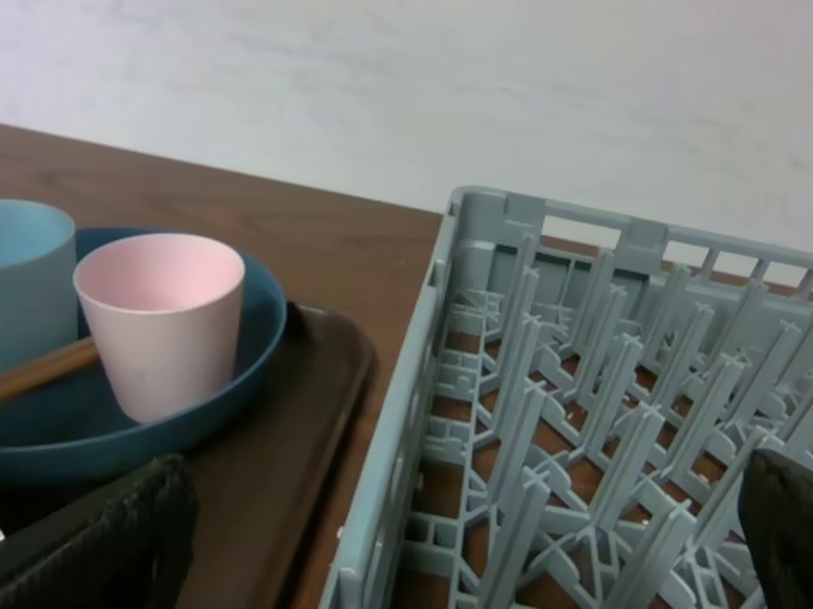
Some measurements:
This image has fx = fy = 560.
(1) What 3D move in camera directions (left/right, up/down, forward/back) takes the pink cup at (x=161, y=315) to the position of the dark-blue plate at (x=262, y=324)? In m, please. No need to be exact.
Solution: 0.01 to the right, then 0.01 down, then 0.09 forward
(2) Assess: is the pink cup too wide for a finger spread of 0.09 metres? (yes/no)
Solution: no
